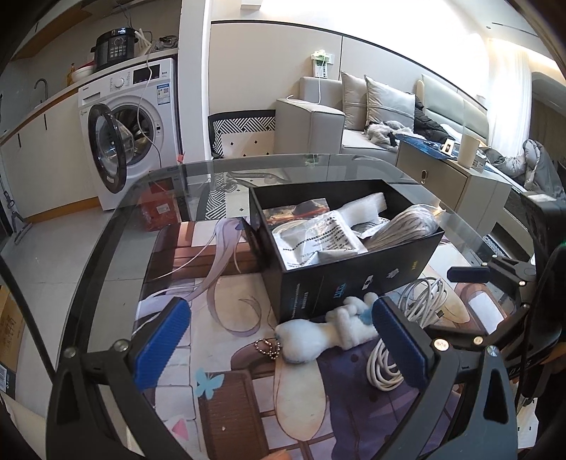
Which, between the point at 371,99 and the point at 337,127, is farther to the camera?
the point at 371,99

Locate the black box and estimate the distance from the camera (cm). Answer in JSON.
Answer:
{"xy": [354, 283], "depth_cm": 16.7}

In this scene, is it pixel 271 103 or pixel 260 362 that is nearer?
pixel 260 362

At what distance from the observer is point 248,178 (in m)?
0.445

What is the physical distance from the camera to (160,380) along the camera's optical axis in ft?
0.409

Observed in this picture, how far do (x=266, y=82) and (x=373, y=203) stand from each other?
5.155 feet

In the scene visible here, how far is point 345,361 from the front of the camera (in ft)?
0.497

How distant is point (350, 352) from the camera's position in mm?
158

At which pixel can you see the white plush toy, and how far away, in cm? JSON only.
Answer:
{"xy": [325, 336], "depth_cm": 15.0}

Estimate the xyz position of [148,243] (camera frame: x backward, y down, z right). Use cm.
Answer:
(-24.8, 1.2, -17.6)

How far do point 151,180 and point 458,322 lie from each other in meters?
0.589

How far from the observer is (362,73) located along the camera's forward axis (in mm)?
1363

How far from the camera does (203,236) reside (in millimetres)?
265

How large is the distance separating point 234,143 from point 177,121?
0.673m

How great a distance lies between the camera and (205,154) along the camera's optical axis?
1.122 metres

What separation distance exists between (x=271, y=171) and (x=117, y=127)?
0.708 m

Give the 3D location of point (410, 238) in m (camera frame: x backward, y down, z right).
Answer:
(-0.165, 0.003, 0.111)

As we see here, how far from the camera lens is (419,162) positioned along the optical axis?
2.512 feet

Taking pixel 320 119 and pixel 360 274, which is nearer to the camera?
pixel 360 274
